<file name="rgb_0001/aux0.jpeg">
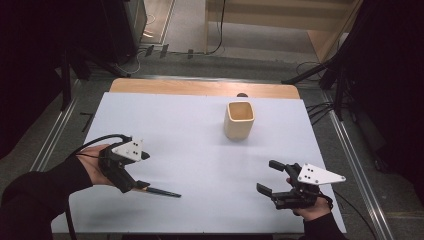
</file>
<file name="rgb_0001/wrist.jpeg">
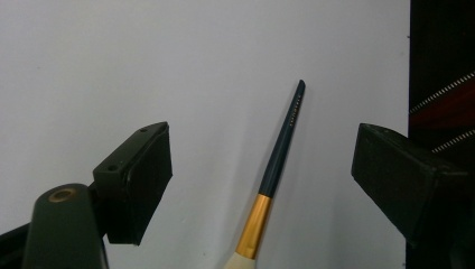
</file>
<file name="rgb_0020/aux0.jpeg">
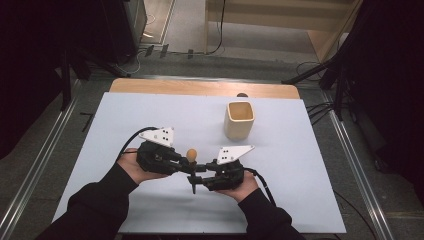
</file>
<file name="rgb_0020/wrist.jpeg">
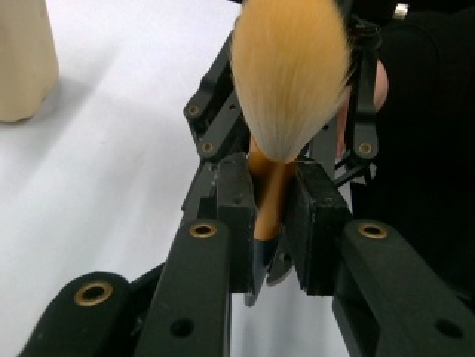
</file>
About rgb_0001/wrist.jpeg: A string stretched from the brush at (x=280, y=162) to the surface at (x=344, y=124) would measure 2.7 inches.
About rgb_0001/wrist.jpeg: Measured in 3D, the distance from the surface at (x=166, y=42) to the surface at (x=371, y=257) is 10.0 inches.
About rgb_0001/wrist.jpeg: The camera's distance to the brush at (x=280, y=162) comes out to 7.8 inches.
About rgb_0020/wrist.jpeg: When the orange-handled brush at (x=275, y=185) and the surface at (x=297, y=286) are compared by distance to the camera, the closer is the orange-handled brush at (x=275, y=185).
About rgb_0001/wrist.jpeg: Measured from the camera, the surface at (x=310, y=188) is 7.8 inches away.
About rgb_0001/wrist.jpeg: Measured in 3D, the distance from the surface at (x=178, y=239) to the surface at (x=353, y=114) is 7.1 inches.
